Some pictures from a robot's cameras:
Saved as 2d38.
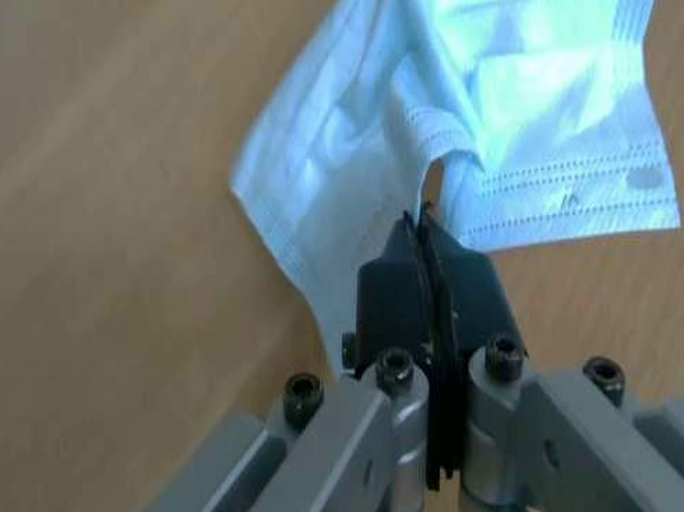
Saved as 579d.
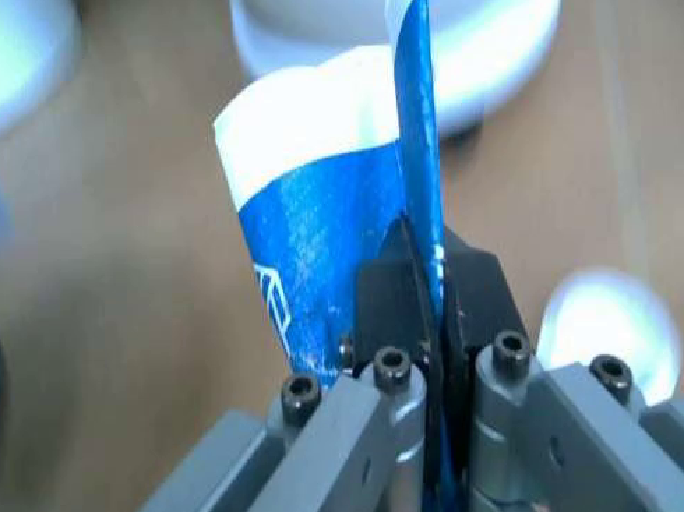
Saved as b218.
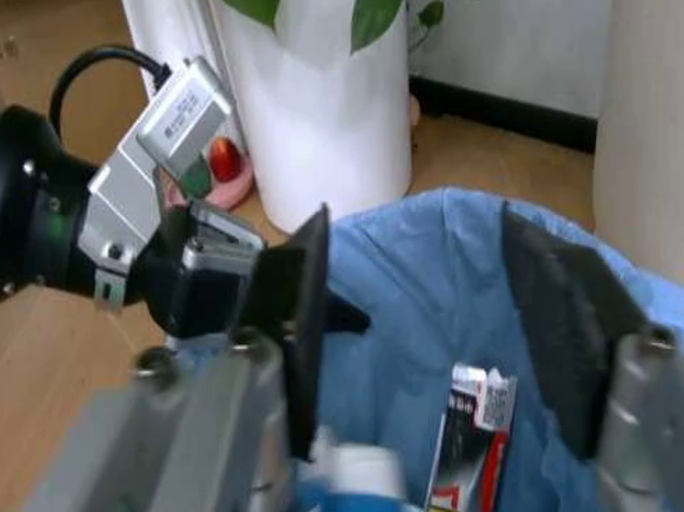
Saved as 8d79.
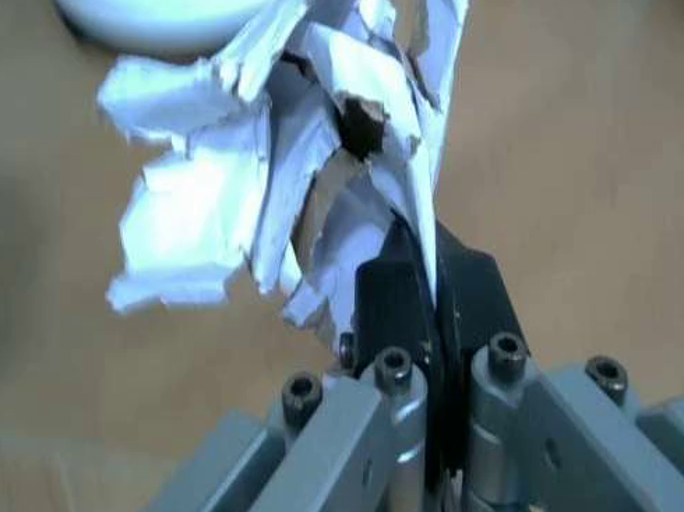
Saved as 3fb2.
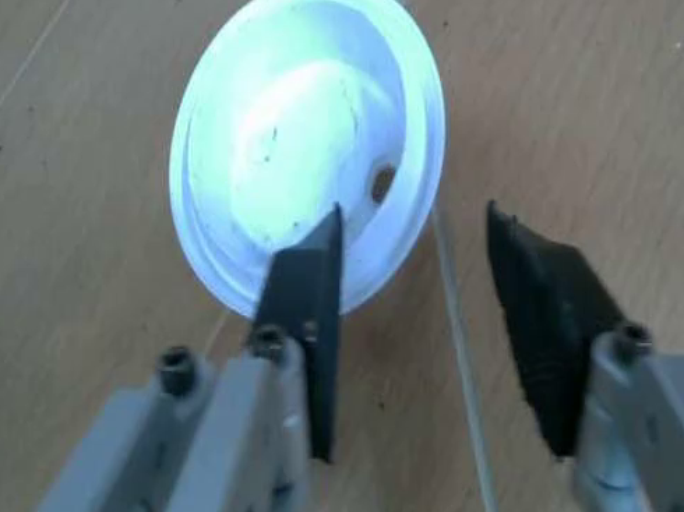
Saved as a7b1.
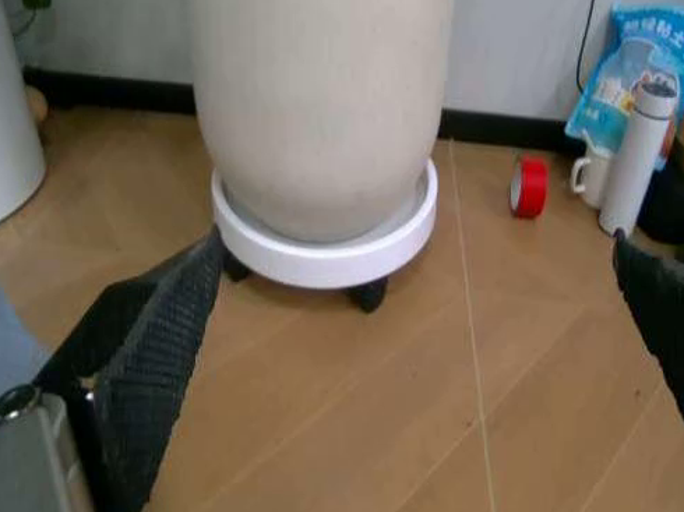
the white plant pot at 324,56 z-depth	52.4 cm
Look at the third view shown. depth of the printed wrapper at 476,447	28.5 cm
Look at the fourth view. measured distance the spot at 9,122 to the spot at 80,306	24.6 cm
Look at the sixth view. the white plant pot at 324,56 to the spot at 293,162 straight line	11.5 cm
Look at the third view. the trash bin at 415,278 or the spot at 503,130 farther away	the spot at 503,130
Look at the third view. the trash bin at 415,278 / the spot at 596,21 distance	80.8 cm
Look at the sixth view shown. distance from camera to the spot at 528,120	108.2 cm
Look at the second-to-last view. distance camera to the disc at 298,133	16.2 cm
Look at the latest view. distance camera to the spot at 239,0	51.6 cm
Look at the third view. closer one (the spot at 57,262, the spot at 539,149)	the spot at 57,262
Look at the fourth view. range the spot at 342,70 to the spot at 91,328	35.6 cm
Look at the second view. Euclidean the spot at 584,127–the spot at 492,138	9.9 cm
